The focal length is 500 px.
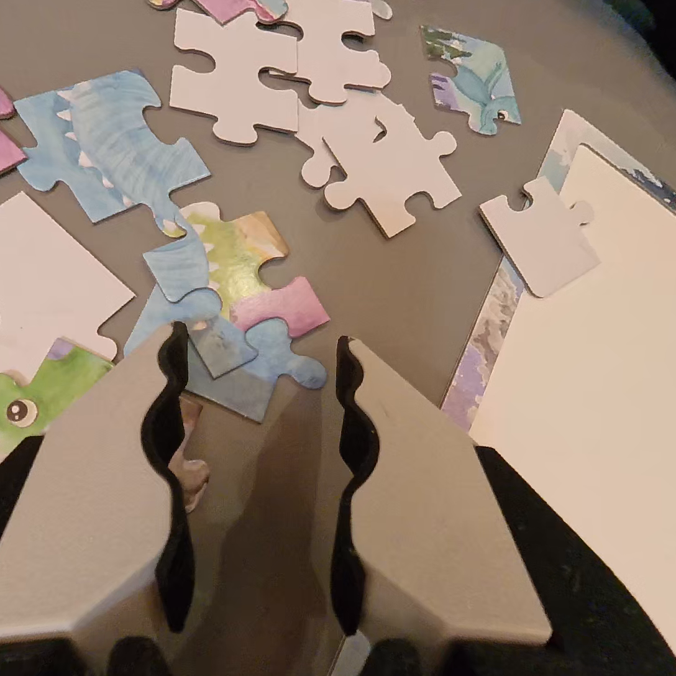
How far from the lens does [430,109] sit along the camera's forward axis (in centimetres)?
23.5

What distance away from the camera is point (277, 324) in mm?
165

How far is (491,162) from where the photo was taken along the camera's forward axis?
23.8 cm

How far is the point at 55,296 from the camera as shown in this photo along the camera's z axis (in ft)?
0.45

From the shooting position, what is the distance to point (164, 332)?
0.414 ft

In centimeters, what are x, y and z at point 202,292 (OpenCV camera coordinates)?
(-4.5, -1.4, 15.7)

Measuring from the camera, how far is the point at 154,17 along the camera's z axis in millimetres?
188

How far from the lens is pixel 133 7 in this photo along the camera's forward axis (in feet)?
0.61

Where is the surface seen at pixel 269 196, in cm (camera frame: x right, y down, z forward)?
(-2.7, -4.9, 18.3)

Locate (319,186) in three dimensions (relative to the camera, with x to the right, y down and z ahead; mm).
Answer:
(-9, -55, 193)

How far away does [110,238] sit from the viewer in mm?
152

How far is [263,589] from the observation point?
0.13m
